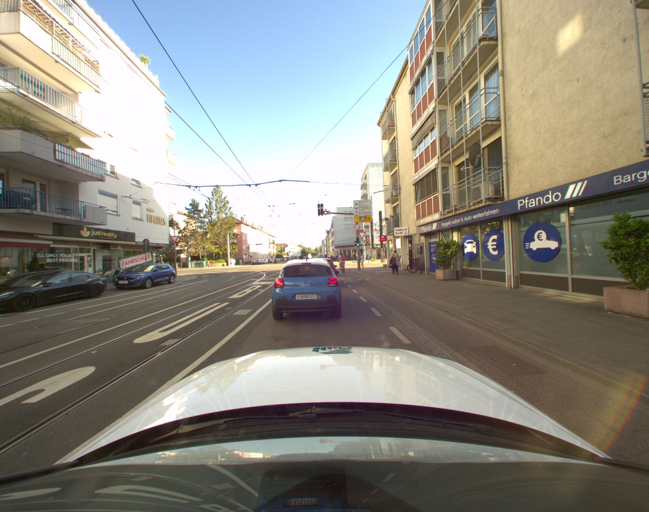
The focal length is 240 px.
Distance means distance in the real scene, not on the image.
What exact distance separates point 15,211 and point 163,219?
12.5 meters

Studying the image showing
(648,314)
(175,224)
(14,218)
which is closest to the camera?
(648,314)

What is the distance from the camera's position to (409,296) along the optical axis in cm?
856

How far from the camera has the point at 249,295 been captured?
393 inches

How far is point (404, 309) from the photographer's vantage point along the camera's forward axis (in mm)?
6658

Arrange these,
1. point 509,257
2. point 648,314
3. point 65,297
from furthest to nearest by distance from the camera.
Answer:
point 65,297
point 509,257
point 648,314

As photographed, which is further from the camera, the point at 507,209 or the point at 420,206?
the point at 420,206

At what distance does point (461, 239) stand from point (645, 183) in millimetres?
6839

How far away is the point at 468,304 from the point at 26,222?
20.3 meters

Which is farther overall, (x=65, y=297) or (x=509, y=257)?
(x=65, y=297)

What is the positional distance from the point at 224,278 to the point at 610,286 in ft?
66.6

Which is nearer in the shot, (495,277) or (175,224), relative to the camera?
(495,277)

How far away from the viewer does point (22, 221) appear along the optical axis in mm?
12312

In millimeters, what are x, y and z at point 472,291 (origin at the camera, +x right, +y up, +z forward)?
(4709, -1198, 7997)

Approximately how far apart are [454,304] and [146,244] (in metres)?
21.1

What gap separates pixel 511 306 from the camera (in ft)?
18.9

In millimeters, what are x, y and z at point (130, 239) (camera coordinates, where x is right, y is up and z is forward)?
(-15714, 1172, 19217)

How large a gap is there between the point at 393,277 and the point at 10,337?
13836 mm

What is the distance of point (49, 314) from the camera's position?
8052mm

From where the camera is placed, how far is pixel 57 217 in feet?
41.4

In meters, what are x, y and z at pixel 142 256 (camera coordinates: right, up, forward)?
(-17.38, -0.19, 22.59)

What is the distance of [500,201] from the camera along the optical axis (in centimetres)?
846

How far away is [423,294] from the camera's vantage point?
27.0ft
